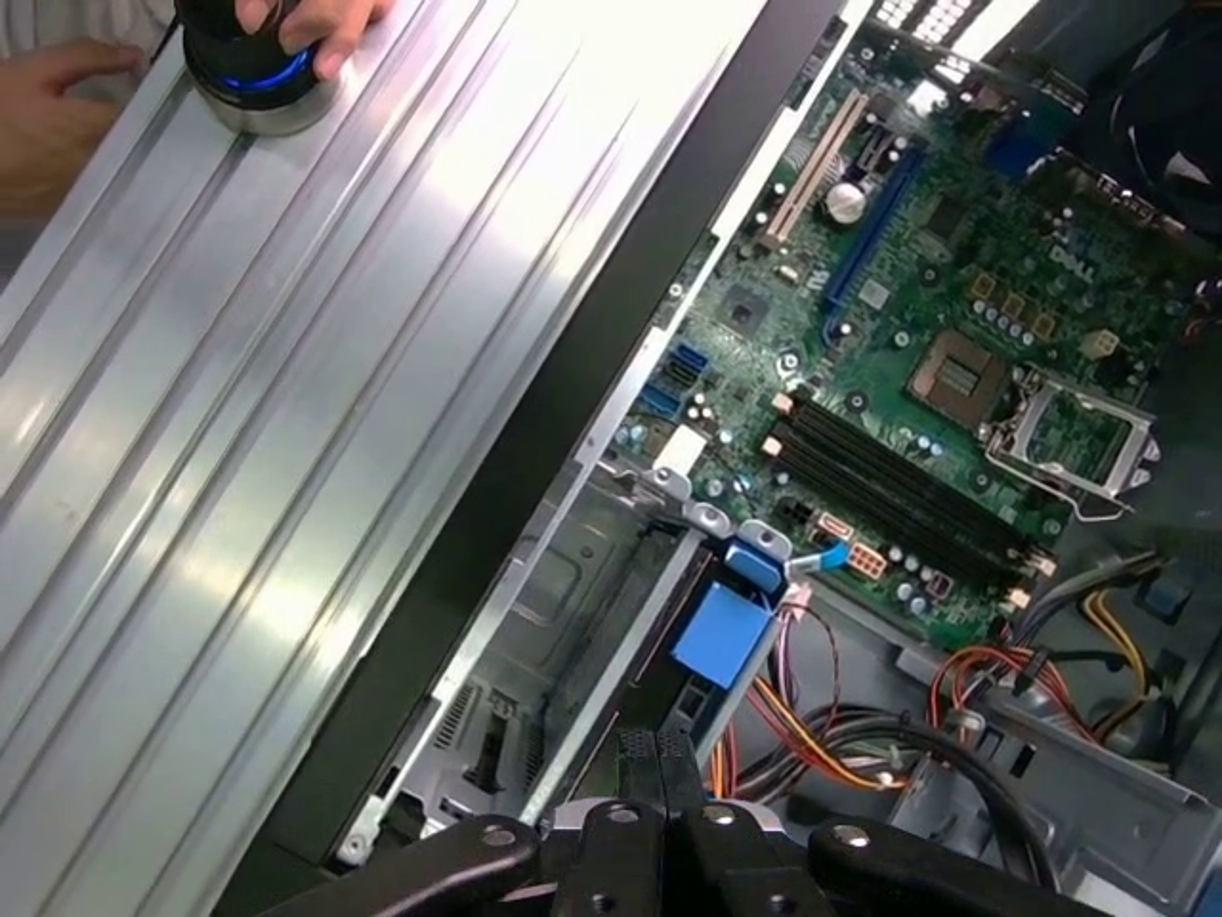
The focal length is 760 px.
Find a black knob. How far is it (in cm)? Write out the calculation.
Position in the image: (249, 71)
Edge pixels: (186, 55), (312, 55)
Apparent span = 312 - 186 = 126 px
Real span ≈ 5.6 cm
Depth = focal length · real span / apparent span = 760 · 5.6 / 126 = 33.8 cm
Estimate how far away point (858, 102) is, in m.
0.37
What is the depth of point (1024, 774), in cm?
31.3
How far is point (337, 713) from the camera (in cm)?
20.0
